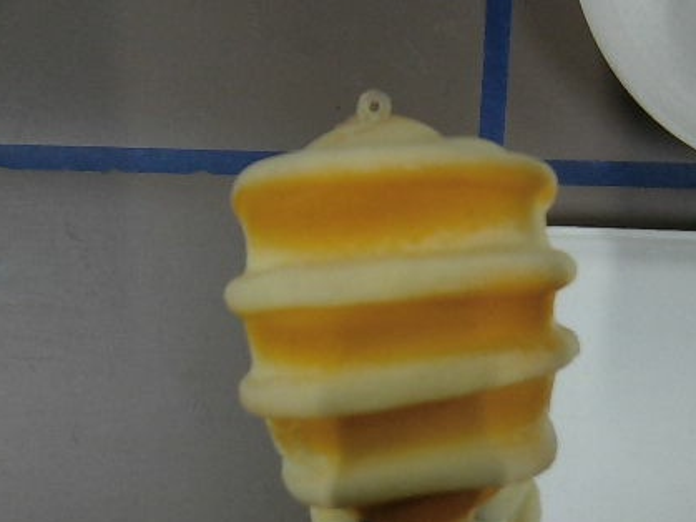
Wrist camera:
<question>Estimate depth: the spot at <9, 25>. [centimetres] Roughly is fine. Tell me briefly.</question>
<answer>The spot at <9, 25> appears at a camera distance of 30 cm.</answer>
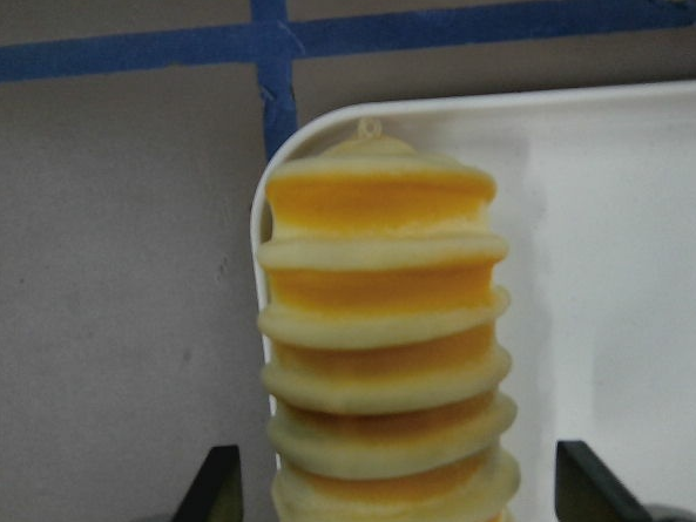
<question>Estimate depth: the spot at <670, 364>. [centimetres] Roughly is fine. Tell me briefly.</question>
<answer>The spot at <670, 364> appears at a camera distance of 16 cm.</answer>
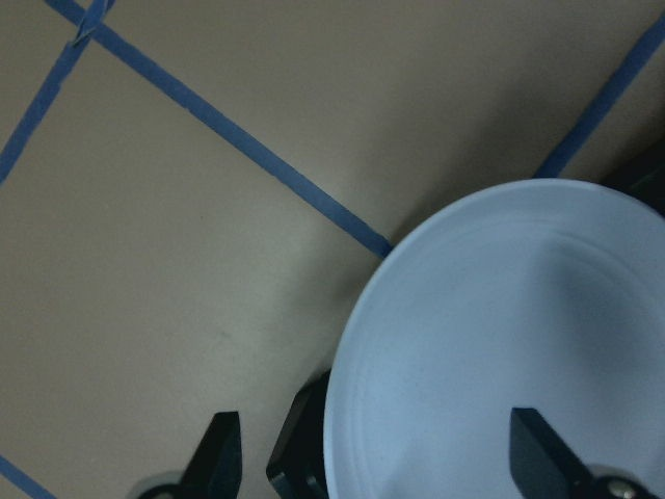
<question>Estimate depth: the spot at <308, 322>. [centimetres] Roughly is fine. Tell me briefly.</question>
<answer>The spot at <308, 322> appears at a camera distance of 25 cm.</answer>
